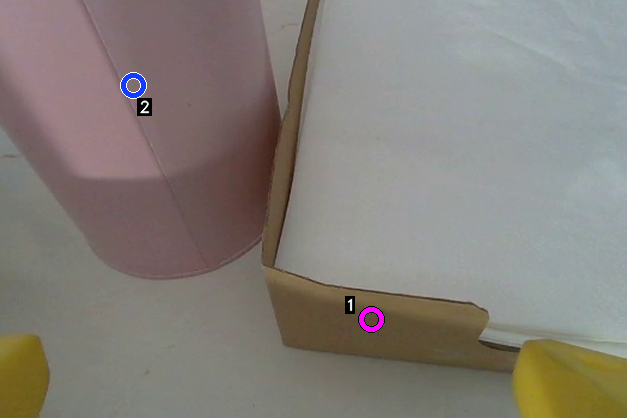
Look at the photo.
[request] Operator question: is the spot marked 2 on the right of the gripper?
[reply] No
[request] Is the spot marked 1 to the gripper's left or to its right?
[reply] Right
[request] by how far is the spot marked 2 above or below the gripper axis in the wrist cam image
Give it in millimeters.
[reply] Up: 41 mm
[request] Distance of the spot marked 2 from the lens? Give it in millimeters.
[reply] 127 mm
